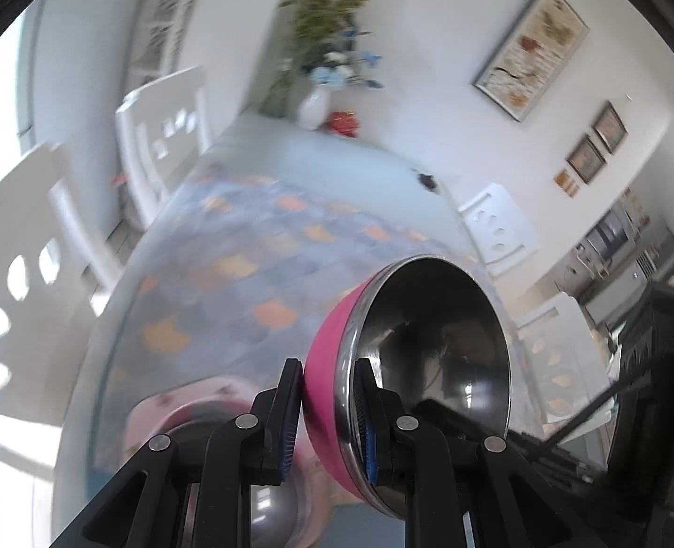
Question: Is it more than 40 cm from the camera to the point at (292, 167)?
A. Yes
B. No
Answer: A. Yes

Question: How far is the point at (122, 315) from me, looking through this camera?
A. 70.9 cm
B. 27.4 cm
C. 44.1 cm
Answer: B. 27.4 cm

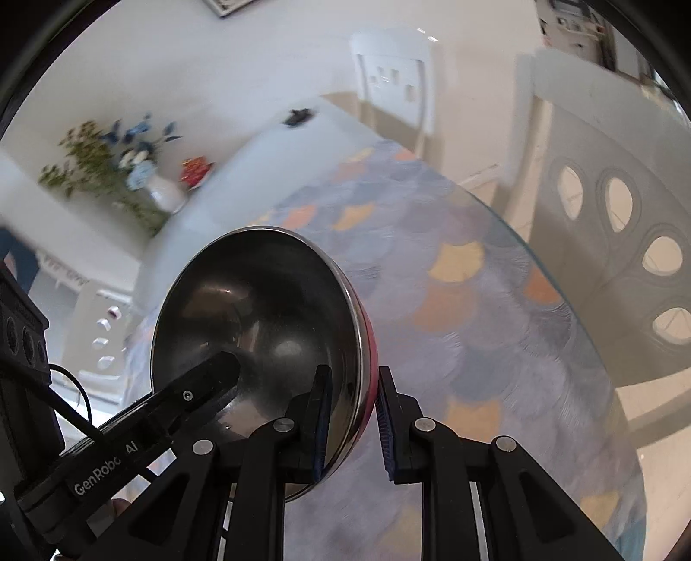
Question: Is it more than 68 cm from the camera to the point at (366, 215)?
A. No
B. Yes
Answer: A. No

Question: How far is the point at (503, 182) from me, looking through this camera?
A. 56.8 cm
B. 121.3 cm
C. 26.6 cm
Answer: C. 26.6 cm

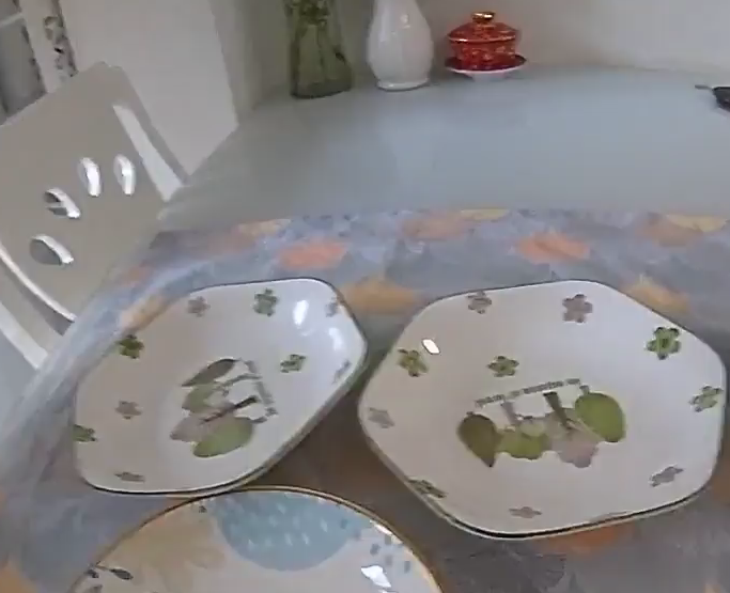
Question: Is it more than 20 cm from the camera to the point at (482, 409)?
A. Yes
B. No
Answer: A. Yes

Question: How far is the point at (127, 156) from me, looking through this camera?
A. 79.8 cm
B. 44.1 cm
Answer: A. 79.8 cm

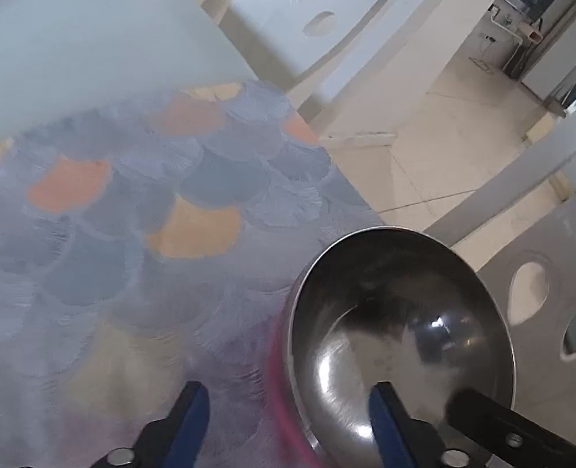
Question: Is it more than 40 cm from the camera to the point at (390, 259)?
A. Yes
B. No
Answer: B. No

Question: How far is the point at (218, 238) from me, looking through this camera?
A. 98.7 cm
B. 20.5 cm
C. 45.0 cm
Answer: B. 20.5 cm

